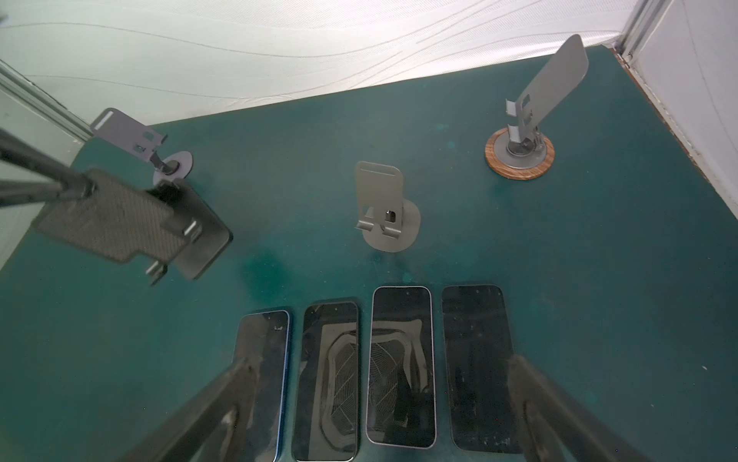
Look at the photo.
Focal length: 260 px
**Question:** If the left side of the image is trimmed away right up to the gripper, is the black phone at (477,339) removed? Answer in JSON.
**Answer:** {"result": "no"}

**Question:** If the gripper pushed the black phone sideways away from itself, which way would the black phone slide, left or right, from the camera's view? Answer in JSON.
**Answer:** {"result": "right"}

